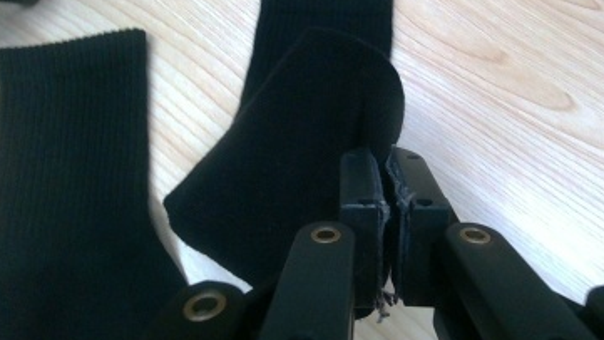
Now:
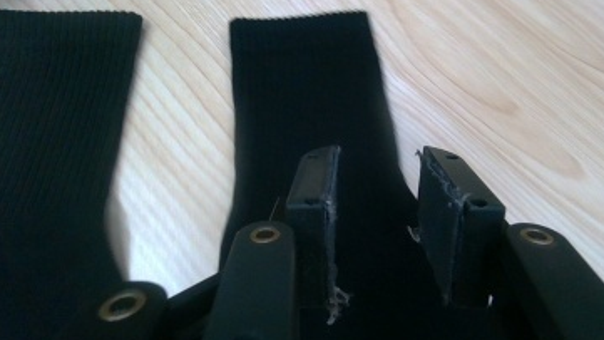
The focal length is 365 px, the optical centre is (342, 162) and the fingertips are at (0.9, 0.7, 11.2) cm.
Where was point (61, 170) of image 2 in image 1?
[103, 181]
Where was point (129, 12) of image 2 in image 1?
[132, 29]
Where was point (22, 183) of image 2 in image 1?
[73, 198]
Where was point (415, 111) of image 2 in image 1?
[410, 74]
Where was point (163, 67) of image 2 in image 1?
[172, 74]
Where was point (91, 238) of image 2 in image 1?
[142, 237]
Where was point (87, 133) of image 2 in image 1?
[118, 145]
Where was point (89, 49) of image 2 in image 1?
[104, 69]
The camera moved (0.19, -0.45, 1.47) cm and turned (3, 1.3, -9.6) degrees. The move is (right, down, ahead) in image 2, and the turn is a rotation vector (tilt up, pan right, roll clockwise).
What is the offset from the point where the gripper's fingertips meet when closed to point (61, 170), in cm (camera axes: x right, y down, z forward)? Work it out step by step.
In image 1: (103, 181)
Lens distortion: small
Corrected for the turn = (103, 181) rotated by (-3, -1.3, 9.6) degrees = (89, 159)
Parallax in x = 89 − 61 = 28 px
Pixels from centre = 89 − 342 = -253 px
Depth = (focal length × move right − pixels from centre × move ahead) ÷ parallax = (365 × 0.19 − (-253) × 1.47) ÷ 28 = (69.35 − (-371.91)) ÷ 28 = 441.26 ÷ 28 = 15.8 cm
Right of the camera = (x − centre x) × depth ÷ focal length = (61 − 342) × 15.8 ÷ 365 = -12.2 cm
Down from the camera = (y − centre y) × depth ÷ focal length = (170 − 162) × 15.8 ÷ 365 = 0.3 cm
Offset = (right, down, depth) − fingertips = (-12.2, 0.3, 15.8) − (0.9, 0.7, 11.2) = (-13.1, -0.4, 4.6) cm
Between the fingers? no
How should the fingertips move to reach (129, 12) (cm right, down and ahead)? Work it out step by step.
In image 1: (132, 29)
Lens distortion: small
Corrected for the turn = (132, 29) rotated by (-3, -1.3, 9.6) degrees = (149, 15)
Parallax in x = 149 − 129 = 20 px
Pixels from centre = 149 − 342 = -193 px
Depth = (focal length × move right − pixels from centre × move ahead) ÷ parallax = (365 × 0.19 − (-193) × 1.47) ÷ 20 = (69.35 − (-283.71)) ÷ 20 = 353.06 ÷ 20 = 17.7 cm
Right of the camera = (x − centre x) × depth ÷ focal length = (129 − 342) × 17.7 ÷ 365 = -10.3 cm
Down from the camera = (y − centre y) × depth ÷ focal length = (12 − 162) × 17.7 ÷ 365 = -7.3 cm
Offset = (right, down, depth) − fingertips = (-10.3, -7.3, 17.7) − (0.9, 0.7, 11.2) = (-11.2, -8.0, 6.5) cm
Between the fingers? no
